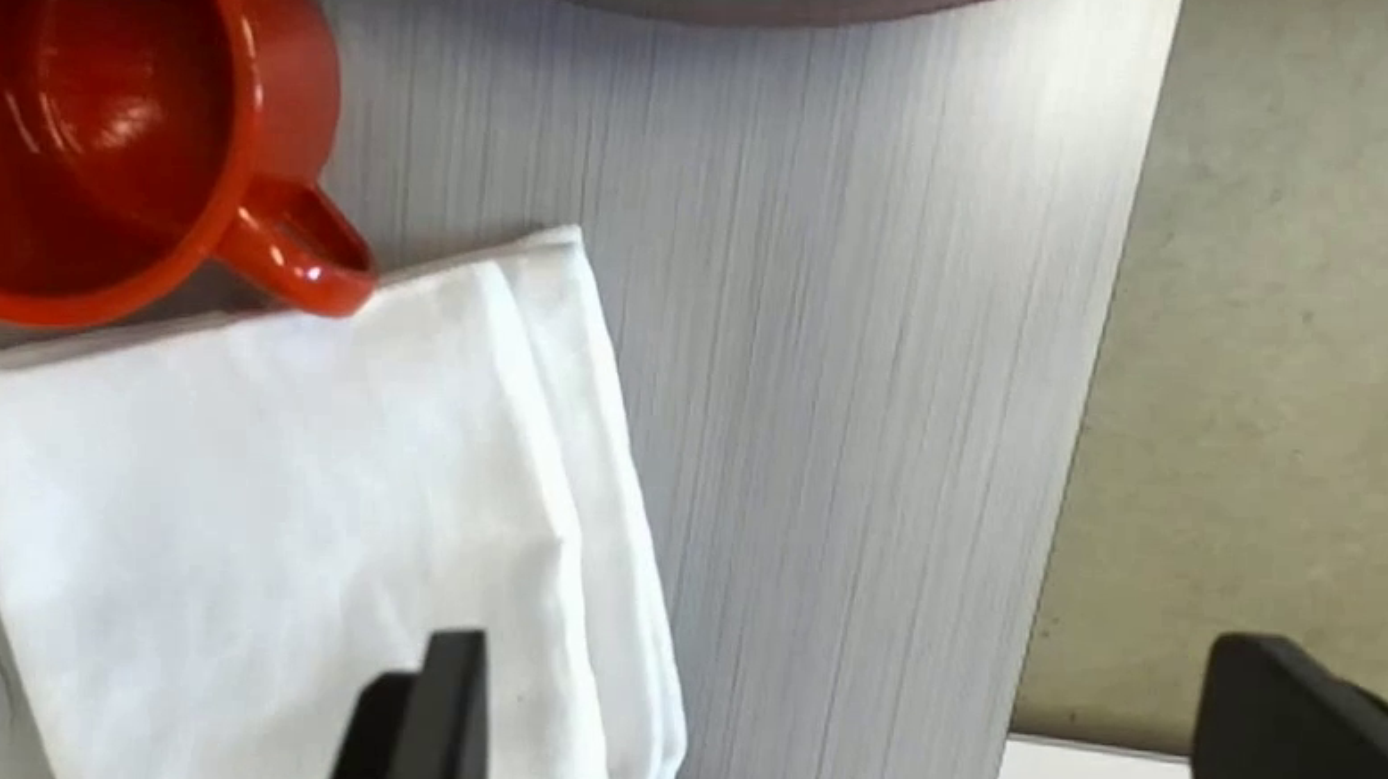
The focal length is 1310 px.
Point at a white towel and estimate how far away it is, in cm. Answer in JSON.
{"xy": [275, 491], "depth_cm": 32.2}
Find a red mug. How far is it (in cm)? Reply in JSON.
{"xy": [61, 50], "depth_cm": 30.8}
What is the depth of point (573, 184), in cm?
31.0
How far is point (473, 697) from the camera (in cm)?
13.9
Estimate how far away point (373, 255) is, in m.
0.320
